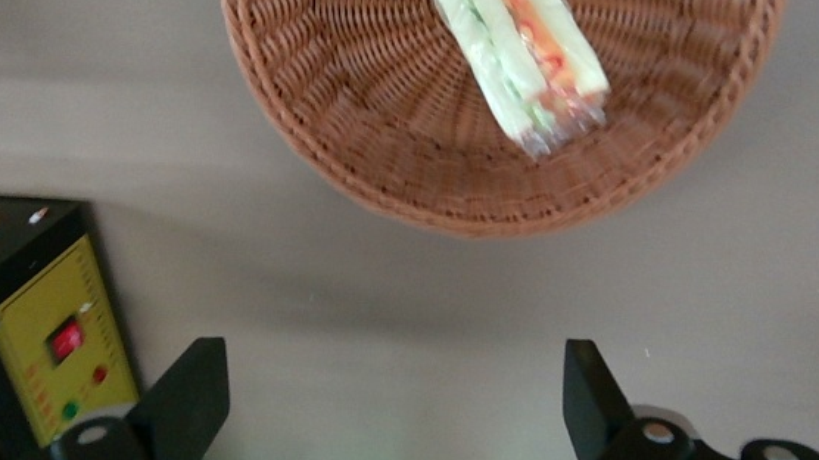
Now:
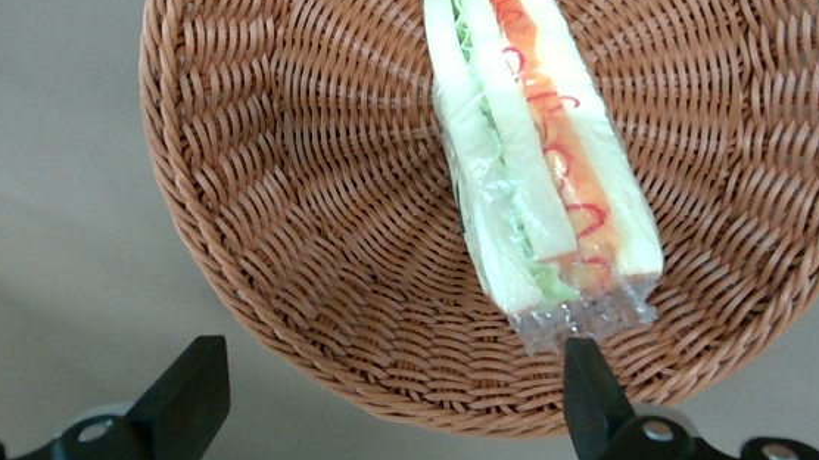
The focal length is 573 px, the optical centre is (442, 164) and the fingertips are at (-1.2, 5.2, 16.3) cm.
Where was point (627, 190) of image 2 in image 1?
[574, 41]
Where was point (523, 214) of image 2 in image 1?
[509, 76]
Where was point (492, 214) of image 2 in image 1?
[491, 80]
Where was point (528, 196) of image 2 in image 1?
[512, 59]
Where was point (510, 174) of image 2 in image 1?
[497, 51]
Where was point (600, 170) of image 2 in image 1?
[554, 31]
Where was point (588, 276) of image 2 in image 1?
[559, 103]
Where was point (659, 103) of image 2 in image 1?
out of view
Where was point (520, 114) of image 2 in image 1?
[497, 5]
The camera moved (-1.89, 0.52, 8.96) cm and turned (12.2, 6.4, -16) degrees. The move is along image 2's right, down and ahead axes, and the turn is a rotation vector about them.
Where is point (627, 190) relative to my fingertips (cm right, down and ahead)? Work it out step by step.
Same point in image 1: (574, 41)
Lens distortion: small
Corrected for the turn = (574, 41) rotated by (-12.2, -6.4, 16) degrees = (518, 195)
Disparity in x = 518 - 627 = -109 px
Pixels from centre = 518 - 442 = 76 px
Depth = (focal length · move right - pixels from centre · move ahead) / disparity = (573 · (-1.89) - 76 · 8.96) / (-109) = (-1082.97 - 680.96) / (-109) = -1763.93 / (-109) = 16.2 cm
Right of the camera = (x - centre x) · depth / focal length = (627 - 442) · 16.2 / 573 = 5.2 cm
Down from the camera = (y - centre y) · depth / focal length = (190 - 164) · 16.2 / 573 = 0.7 cm
Offset = (right, down, depth) - fingertips = (5.2, 0.7, 16.2) - (-1.2, 5.2, 16.3) = (6.4, -4.5, -0.1) cm
Would closing now pinch that exact spot? no
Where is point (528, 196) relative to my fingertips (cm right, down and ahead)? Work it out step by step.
Same point in image 1: (512, 59)
Lens distortion: small
Corrected for the turn = (512, 59) rotated by (-12.2, -6.4, 16) degrees = (457, 195)
Disparity in x = 457 - 528 = -71 px
Pixels from centre = 457 - 442 = 15 px
Depth = (focal length · move right - pixels from centre · move ahead) / disparity = (573 · (-1.89) - 15 · 8.96) / (-71) = (-1082.97 - 134.4) / (-71) = -1217.37 / (-71) = 17.1 cm
Right of the camera = (x - centre x) · depth / focal length = (528 - 442) · 17.1 / 573 = 2.6 cm
Down from the camera = (y - centre y) · depth / focal length = (196 - 164) · 17.1 / 573 = 1.0 cm
Offset = (right, down, depth) - fingertips = (2.6, 1.0, 17.1) - (-1.2, 5.2, 16.3) = (3.8, -4.2, 0.8) cm
Would closing now pinch that exact spot? no
